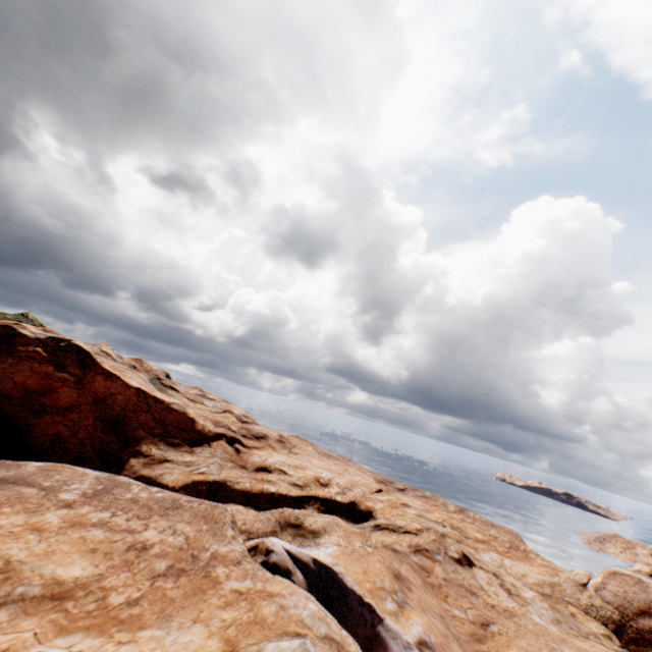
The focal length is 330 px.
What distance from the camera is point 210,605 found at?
1241cm

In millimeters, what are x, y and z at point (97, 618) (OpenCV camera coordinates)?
(-7640, 9785, 10891)

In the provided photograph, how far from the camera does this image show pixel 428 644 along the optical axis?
14930mm

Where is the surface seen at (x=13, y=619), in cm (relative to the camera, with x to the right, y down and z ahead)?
(-977, 920, 1020)

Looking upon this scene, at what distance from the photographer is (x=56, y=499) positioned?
1542 cm

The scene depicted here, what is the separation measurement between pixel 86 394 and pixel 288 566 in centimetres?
2471

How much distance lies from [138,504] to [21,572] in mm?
5289

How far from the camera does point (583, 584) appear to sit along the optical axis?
33.4m

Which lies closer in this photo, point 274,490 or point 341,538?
point 341,538

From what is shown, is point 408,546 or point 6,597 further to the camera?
point 408,546

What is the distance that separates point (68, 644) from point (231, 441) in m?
27.8

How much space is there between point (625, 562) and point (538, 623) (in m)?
84.4

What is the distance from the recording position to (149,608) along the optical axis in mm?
11680

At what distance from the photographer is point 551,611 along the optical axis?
25.4 m

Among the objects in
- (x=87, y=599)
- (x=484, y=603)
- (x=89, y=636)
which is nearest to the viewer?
(x=89, y=636)

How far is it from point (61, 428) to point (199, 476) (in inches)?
476

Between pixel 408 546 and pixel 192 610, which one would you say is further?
pixel 408 546

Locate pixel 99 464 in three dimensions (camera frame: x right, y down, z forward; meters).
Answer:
(-18.58, 11.31, 26.72)

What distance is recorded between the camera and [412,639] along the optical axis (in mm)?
14727

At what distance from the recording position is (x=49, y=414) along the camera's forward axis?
2802 cm

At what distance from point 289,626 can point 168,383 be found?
1719 inches

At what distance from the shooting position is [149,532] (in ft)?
49.5

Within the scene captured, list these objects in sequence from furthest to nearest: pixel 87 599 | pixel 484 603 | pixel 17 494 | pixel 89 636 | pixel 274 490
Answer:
pixel 274 490 > pixel 484 603 > pixel 17 494 > pixel 87 599 > pixel 89 636
